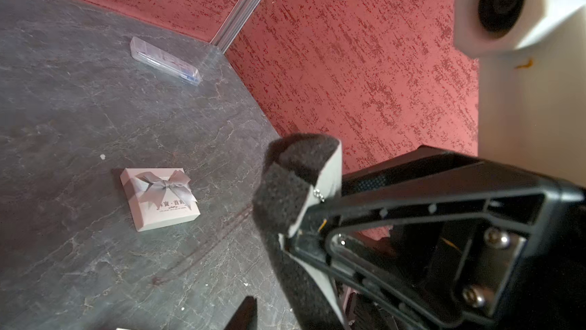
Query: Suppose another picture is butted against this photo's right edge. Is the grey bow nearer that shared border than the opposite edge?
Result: No
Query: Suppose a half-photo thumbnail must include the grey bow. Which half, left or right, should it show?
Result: Left
